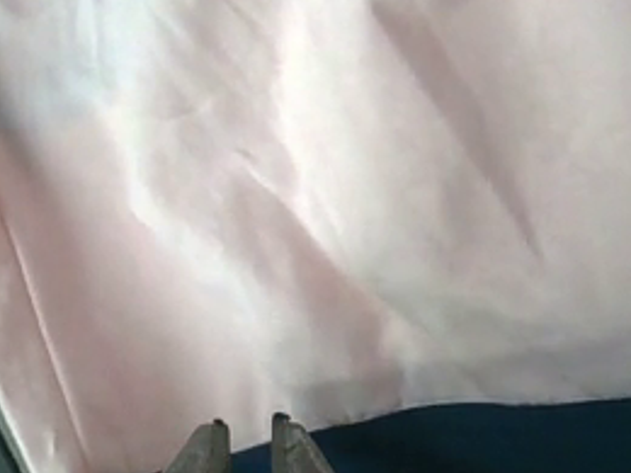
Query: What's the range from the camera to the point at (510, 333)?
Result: 12.0 cm
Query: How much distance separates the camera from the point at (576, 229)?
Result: 11.1 cm
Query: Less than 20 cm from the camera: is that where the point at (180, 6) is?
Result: yes
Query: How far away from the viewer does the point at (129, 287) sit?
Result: 16.9 cm
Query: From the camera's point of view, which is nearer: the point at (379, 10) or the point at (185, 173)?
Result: the point at (379, 10)
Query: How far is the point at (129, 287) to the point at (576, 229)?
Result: 8.6 cm
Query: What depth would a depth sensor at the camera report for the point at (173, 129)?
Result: 14.9 cm
